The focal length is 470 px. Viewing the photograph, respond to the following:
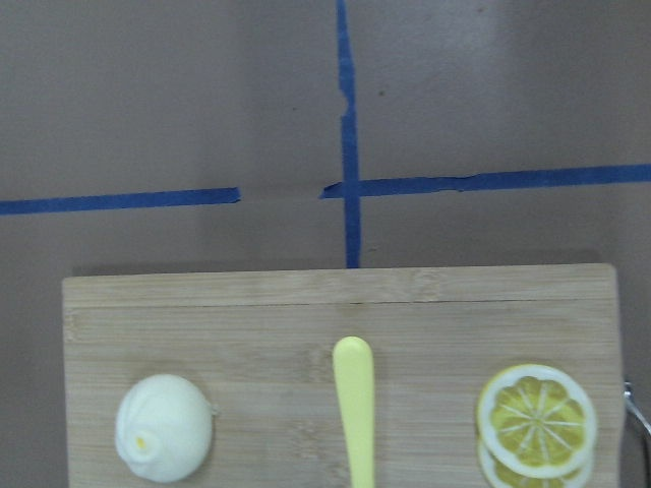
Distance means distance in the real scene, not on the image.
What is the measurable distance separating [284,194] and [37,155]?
0.592 feet

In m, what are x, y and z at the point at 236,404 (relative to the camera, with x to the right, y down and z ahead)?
(-0.054, 0.097, 0.282)

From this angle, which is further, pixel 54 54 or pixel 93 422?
pixel 54 54

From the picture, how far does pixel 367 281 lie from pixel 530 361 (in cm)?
9.7

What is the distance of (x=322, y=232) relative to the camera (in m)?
0.292

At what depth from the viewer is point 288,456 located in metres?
0.275

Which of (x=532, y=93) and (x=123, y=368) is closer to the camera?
(x=532, y=93)

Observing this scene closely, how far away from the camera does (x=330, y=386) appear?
27.2 cm

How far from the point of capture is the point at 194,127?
1.007 feet

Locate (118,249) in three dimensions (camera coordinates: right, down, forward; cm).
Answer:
(-14.0, 0.5, 31.5)

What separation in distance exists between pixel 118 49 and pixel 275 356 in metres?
0.230

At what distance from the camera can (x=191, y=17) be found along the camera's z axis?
30.8 centimetres

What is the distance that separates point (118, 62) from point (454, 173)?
0.234 m

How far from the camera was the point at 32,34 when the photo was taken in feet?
1.080

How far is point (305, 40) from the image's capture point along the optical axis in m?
0.295

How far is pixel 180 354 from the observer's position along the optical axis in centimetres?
28.9

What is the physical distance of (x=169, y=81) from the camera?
0.310 metres

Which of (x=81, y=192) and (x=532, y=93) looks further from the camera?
(x=81, y=192)

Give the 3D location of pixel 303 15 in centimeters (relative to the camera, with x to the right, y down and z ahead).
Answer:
(-1.5, -14.2, 29.5)

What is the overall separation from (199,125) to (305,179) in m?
0.080

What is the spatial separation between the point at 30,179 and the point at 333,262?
0.728ft

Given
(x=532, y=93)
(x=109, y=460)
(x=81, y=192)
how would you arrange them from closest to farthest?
(x=532, y=93) → (x=109, y=460) → (x=81, y=192)

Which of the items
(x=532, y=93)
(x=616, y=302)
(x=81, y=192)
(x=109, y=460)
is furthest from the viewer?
(x=81, y=192)
